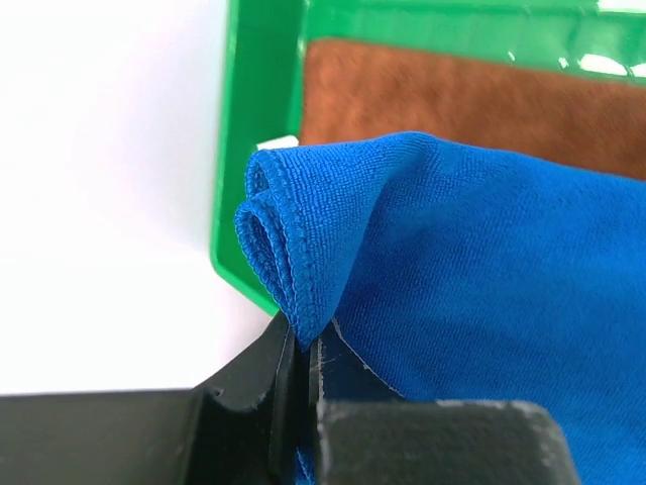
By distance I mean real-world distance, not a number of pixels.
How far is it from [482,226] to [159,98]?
237mm

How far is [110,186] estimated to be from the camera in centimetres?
27.7

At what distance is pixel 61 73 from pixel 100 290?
0.16m

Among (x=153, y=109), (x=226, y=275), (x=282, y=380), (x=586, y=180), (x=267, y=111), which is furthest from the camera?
(x=226, y=275)

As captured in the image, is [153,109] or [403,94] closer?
[403,94]

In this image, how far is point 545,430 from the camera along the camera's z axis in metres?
0.03

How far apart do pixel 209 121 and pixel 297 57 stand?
3.41 inches

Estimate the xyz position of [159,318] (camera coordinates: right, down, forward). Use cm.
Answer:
(-15.5, 6.7, 35.9)

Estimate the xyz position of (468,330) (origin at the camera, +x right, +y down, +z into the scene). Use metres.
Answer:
(0.052, 0.032, 0.146)

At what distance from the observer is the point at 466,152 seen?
0.15 m

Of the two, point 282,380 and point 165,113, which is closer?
point 282,380

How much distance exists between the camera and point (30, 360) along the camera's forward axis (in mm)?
291

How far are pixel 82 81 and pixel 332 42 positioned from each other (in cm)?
16.6

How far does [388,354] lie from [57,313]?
0.27 meters

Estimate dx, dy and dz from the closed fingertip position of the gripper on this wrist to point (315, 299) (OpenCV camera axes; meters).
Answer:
(0.004, -0.010, -0.042)

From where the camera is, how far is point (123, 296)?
323 mm

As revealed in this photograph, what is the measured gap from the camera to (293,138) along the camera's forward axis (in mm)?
324

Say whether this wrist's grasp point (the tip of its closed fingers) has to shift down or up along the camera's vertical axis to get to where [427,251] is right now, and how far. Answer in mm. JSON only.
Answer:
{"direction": "up", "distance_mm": 22}

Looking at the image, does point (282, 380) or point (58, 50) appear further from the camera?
point (58, 50)

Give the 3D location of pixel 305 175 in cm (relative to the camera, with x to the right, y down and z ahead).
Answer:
(-0.7, -2.0, 11.2)

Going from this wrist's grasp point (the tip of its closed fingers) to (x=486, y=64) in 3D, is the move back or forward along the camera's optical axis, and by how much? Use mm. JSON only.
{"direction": "forward", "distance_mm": 65}

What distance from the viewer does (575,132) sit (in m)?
0.18

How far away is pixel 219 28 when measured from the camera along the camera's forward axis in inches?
11.12

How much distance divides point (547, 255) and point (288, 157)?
0.11 metres

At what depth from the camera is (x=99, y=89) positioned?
0.25 m

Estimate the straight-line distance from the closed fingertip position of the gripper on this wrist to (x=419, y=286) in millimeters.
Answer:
43

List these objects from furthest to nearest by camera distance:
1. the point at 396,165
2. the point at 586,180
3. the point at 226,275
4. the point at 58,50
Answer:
1. the point at 226,275
2. the point at 58,50
3. the point at 586,180
4. the point at 396,165
